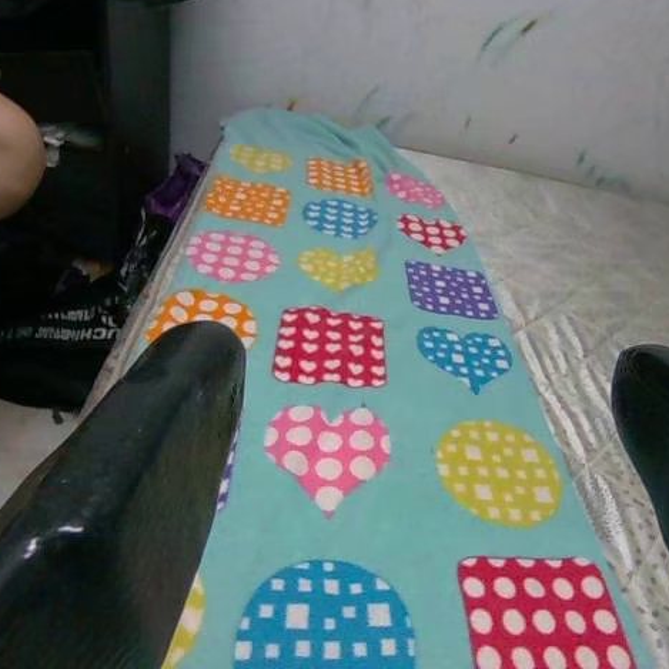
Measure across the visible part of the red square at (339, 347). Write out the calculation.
Actual size ≈ 12.6 cm
Opposite edges: (277, 343), (383, 350)
Size in pixels = √((383 - 277)² + (350 - 343)²) = 106 px
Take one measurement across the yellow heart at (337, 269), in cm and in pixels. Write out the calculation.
Actual size ≈ 10.9 cm
Opposite edges: (303, 269), (377, 269)
Size in pixels = 377 - 303 = 74 px
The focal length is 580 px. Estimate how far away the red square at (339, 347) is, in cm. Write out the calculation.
Distance = focal length · actual size / size in pixels = 580 · 12.6 / 106 = 68.9 cm
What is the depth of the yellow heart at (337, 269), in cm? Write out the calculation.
Distance = focal length · actual size / size in pixels = 580 · 10.9 / 74 = 85.4 cm
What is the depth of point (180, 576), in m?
0.076
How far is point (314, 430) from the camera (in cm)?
57.6
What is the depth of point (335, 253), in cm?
85.7
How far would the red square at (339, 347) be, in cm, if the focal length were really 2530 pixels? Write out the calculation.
Distance = focal length · actual size / size in pixels = 2530 · 12.6 / 106 = 300.7 cm
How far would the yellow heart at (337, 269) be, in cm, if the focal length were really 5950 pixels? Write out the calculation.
Distance = focal length · actual size / size in pixels = 5950 · 10.9 / 74 = 876.4 cm
